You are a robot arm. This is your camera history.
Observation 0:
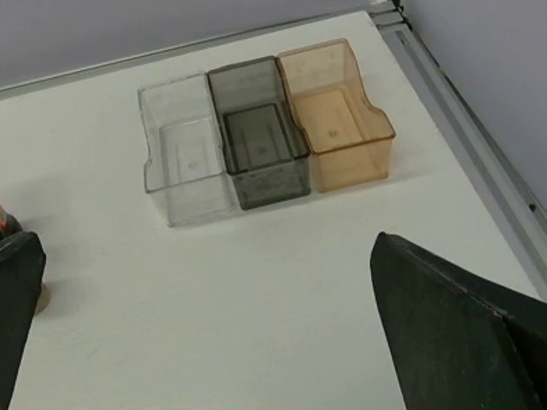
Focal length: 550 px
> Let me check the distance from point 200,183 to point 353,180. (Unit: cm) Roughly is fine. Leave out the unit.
16
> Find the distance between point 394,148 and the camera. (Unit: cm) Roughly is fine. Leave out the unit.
60
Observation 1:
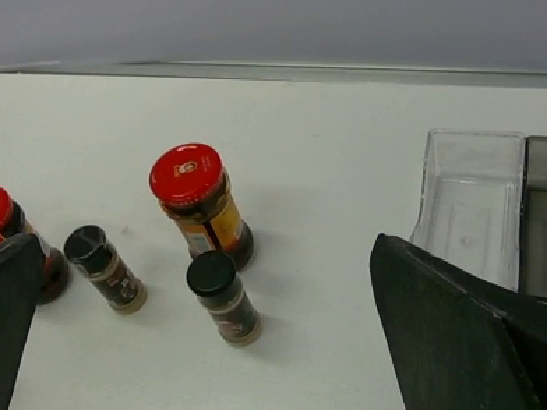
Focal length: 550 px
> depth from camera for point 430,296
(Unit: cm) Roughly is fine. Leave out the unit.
11
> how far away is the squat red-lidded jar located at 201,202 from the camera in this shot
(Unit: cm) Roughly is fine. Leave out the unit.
46
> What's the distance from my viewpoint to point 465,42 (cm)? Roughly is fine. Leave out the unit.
65
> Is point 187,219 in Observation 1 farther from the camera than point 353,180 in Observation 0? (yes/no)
no
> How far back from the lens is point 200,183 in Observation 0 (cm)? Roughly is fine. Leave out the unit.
52
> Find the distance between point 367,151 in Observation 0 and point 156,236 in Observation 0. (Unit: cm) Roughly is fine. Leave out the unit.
22
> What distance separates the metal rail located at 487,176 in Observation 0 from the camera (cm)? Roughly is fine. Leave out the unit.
58
